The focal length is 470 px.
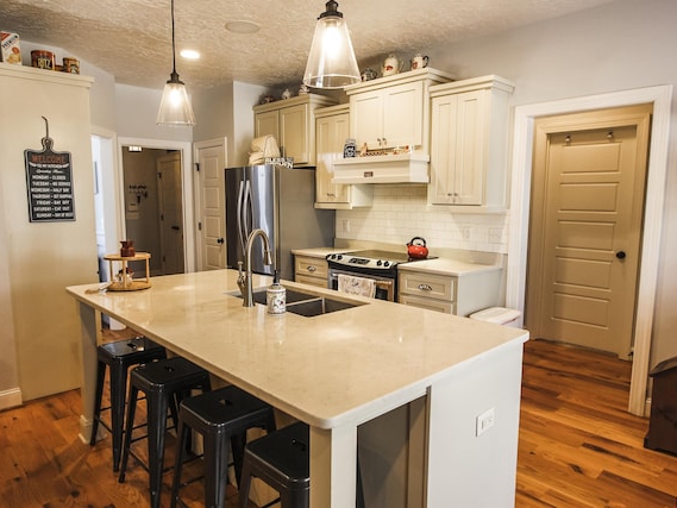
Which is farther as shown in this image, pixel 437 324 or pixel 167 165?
pixel 167 165

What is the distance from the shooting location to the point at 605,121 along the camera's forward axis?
4.21 m

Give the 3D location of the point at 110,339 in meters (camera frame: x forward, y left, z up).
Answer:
(4.63, 2.25, -0.84)

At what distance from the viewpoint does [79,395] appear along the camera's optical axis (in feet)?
11.1

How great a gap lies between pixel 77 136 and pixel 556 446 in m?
3.74

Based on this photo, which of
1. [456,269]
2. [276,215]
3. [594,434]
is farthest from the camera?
[276,215]

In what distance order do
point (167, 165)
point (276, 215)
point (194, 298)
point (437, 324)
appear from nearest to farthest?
1. point (437, 324)
2. point (194, 298)
3. point (276, 215)
4. point (167, 165)

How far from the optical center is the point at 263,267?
15.1 feet

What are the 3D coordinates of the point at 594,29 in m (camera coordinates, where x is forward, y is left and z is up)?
(3.17, -1.68, 1.48)

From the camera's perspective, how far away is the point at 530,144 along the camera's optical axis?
3.58m

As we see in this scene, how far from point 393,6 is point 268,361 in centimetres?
263

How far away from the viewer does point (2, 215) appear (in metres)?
3.01

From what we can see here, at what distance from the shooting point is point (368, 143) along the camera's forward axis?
412cm

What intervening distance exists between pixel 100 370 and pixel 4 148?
1666mm

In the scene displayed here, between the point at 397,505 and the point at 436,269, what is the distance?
2.13 meters

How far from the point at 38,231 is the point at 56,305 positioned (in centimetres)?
54

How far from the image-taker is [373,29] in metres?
3.55

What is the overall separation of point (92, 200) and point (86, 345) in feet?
4.43

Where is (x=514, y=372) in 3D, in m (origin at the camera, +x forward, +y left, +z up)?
(1.79, -0.66, -0.44)

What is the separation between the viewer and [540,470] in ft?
8.26

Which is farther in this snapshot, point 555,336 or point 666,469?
point 555,336

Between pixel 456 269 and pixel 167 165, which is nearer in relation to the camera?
pixel 456 269

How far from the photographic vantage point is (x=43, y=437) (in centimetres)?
277
